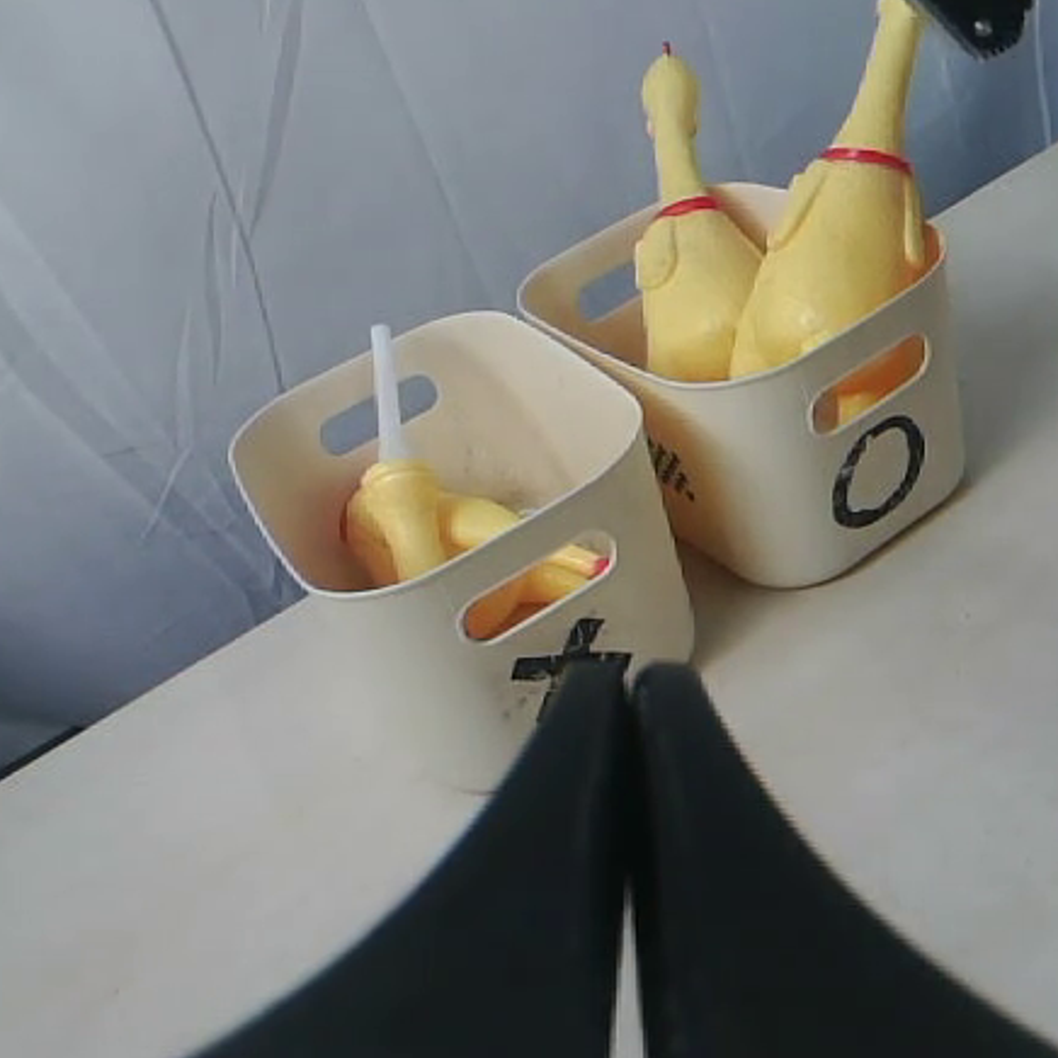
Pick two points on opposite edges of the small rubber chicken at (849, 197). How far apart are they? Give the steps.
Actual span ≈ 6.9 cm
Edges: (797, 175), (922, 229)
Span in the image = sqrt((922 - 797)^2 + (229 - 175)^2) = 136 px
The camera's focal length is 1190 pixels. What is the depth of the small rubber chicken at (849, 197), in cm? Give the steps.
Distance = focal length * actual span / span in the image = 1190 * 6.9 / 136 = 60.4 cm
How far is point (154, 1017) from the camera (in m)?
0.54
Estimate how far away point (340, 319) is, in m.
0.88
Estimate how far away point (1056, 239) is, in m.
0.90
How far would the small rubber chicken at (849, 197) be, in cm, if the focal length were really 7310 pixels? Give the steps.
Distance = focal length * actual span / span in the image = 7310 * 6.9 / 136 = 370.9 cm
